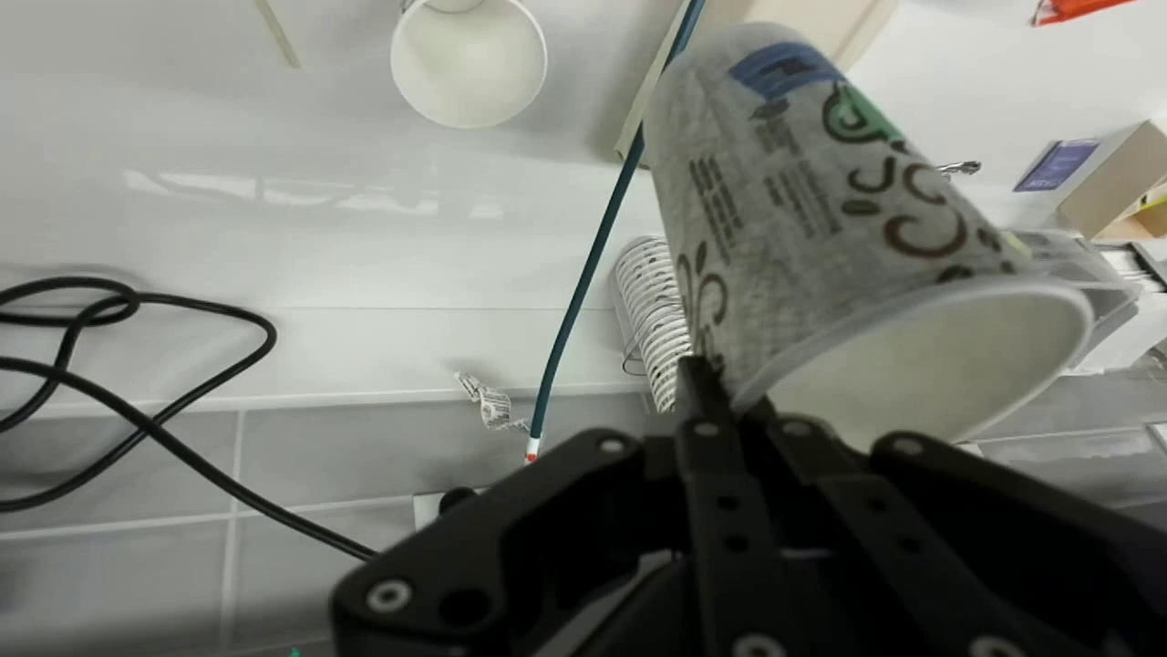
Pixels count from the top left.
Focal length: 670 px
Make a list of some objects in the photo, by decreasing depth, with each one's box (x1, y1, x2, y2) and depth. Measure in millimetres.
clear plastic container: [1009, 230, 1141, 357], 817 mm
beige box: [1058, 119, 1167, 240], 758 mm
purple and white box: [1014, 140, 1100, 192], 742 mm
white cup: [391, 0, 547, 129], 395 mm
white cup: [644, 23, 1093, 452], 139 mm

